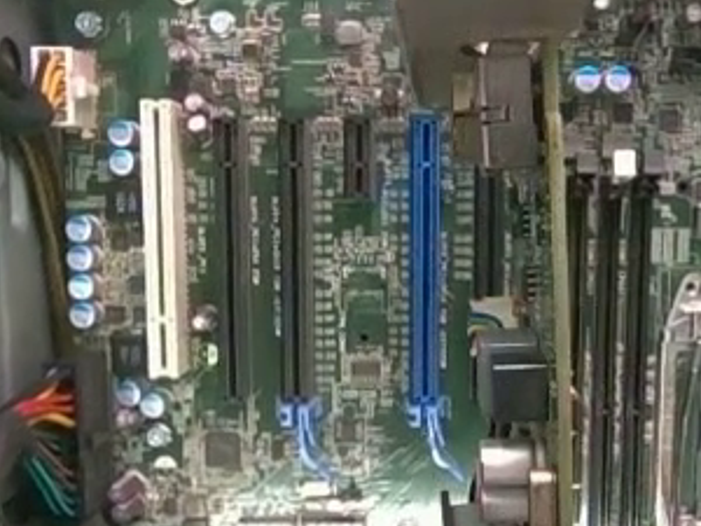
| the spot at (x=391, y=347) distance to camera (m) | 0.300 |
| the spot at (x=695, y=314) depth (m) | 0.286 |
| depth of the spot at (x=375, y=295) (m) | 0.299 |
| the spot at (x=590, y=347) distance to camera (m) | 0.292 |
| dist the spot at (x=695, y=314) to the spot at (x=391, y=347) (m) | 0.099 |
| sensor-to-spot at (x=459, y=307) distance (m) | 0.294 |
| the spot at (x=206, y=232) depth value (m) | 0.302 |
